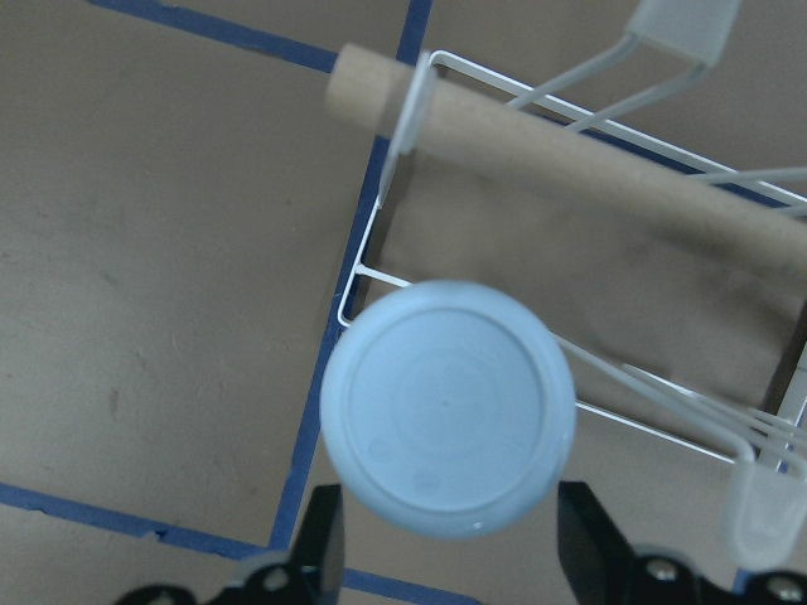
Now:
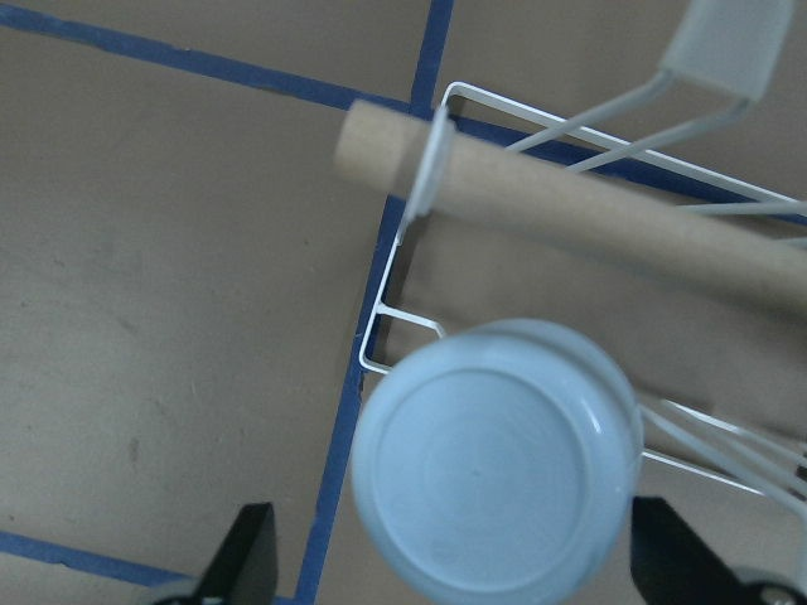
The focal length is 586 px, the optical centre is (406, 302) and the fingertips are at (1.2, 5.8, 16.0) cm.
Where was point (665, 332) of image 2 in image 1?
[629, 299]
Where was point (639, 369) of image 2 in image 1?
[603, 335]
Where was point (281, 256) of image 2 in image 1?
[264, 215]
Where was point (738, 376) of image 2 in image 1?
[696, 345]
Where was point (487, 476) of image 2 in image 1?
[456, 406]
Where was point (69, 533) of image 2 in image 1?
[48, 481]
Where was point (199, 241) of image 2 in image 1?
[183, 197]
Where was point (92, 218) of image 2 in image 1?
[76, 171]
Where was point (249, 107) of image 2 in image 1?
[236, 67]
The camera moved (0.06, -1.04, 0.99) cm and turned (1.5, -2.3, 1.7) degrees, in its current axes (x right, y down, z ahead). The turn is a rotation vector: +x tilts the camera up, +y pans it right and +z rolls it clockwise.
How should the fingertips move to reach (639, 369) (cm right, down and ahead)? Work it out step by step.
In image 1: (603, 335)
Lens distortion: small
With the camera's turn undone = (603, 335) rotated by (-1.5, 2.3, -1.7) degrees = (631, 345)
Disparity in y = 345 - 369 = -24 px
Pixels from centre = 345 - 302 = 43 px
Depth = (focal length × move down - pixels from centre × move ahead) / disparity = (586 × (-1.04) - 43 × 0.99) / (-24) = (-609.44 - 42.57) / (-24) = -652.01 / (-24) = 27.2 cm
Right of the camera = (x - centre x) × depth / focal length = (639 - 406) × 27.2 / 586 = 10.8 cm
Down from the camera = (y - centre y) × depth / focal length = (369 - 302) × 27.2 / 586 = 3.1 cm
Offset = (right, down, depth) - fingertips = (10.8, 3.1, 27.2) - (1.2, 5.8, 16.0) = (9.6, -2.7, 11.2) cm
Between the fingers? no
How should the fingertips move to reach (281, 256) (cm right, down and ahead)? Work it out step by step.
In image 1: (264, 215)
Lens distortion: small
With the camera's turn undone = (264, 215) rotated by (-1.5, 2.3, -1.7) degrees = (287, 235)
Disparity in y = 235 - 256 = -21 px
Pixels from centre = 235 - 302 = -67 px
Depth = (focal length × move down - pixels from centre × move ahead) / disparity = (586 × (-1.04) - (-67) × 0.99) / (-21) = (-609.44 - (-66.33)) / (-21) = -543.11 / (-21) = 25.9 cm
Right of the camera = (x - centre x) × depth / focal length = (281 - 406) × 25.9 / 586 = -5.5 cm
Down from the camera = (y - centre y) × depth / focal length = (256 - 302) × 25.9 / 586 = -2.0 cm
Offset = (right, down, depth) - fingertips = (-5.5, -2.0, 25.9) - (1.2, 5.8, 16.0) = (-6.7, -7.8, 9.9) cm
Between the fingers? no
